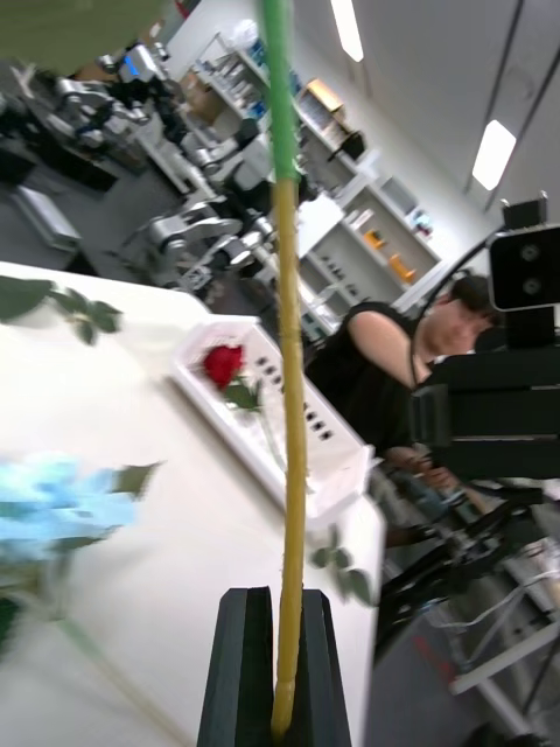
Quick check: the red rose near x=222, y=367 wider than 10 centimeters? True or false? false
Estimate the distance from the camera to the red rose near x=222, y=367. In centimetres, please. 80.2 centimeters
